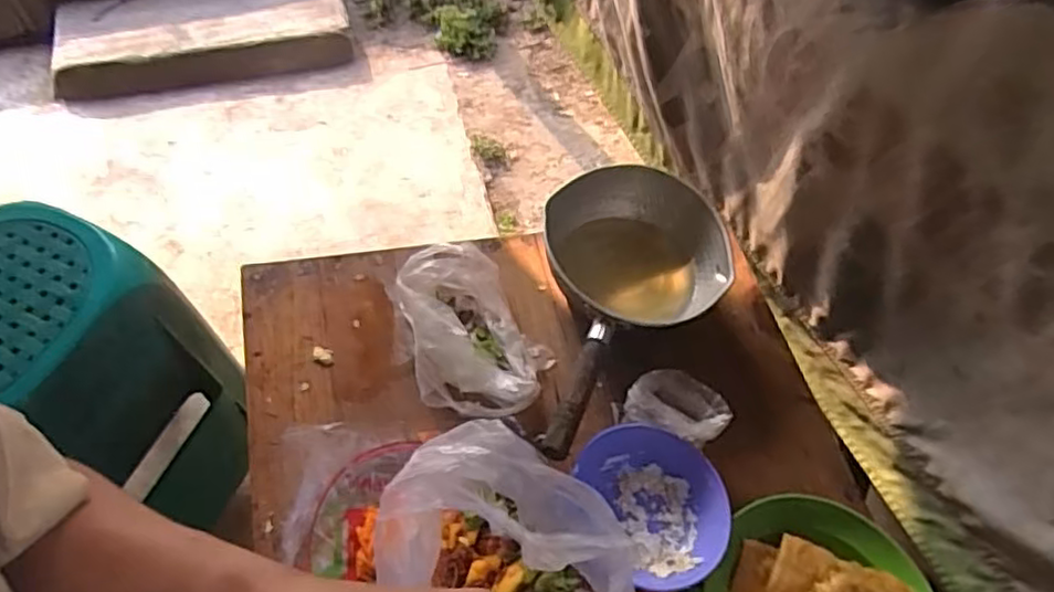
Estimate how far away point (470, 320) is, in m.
0.724
